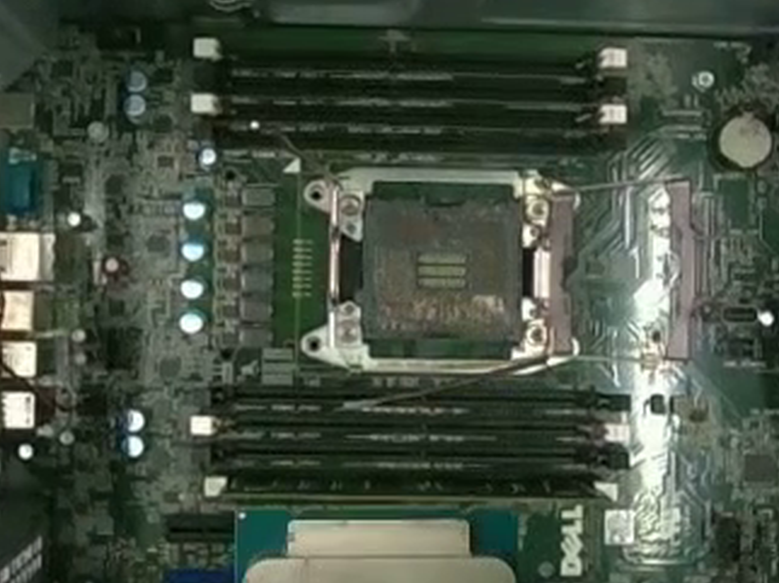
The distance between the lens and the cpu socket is 14.1 inches.
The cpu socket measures 3.4 inches across.
